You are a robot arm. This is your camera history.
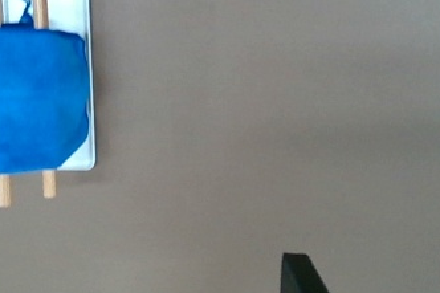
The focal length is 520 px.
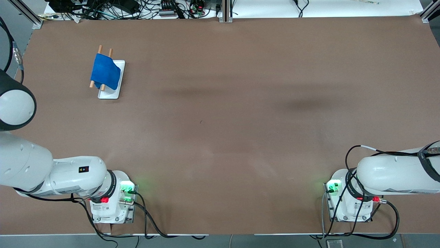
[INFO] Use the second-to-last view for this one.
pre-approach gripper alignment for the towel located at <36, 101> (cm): 12 left, then 2 up
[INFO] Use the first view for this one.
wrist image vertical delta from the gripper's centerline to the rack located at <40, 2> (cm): 12 up
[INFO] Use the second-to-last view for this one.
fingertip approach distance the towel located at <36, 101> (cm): 36
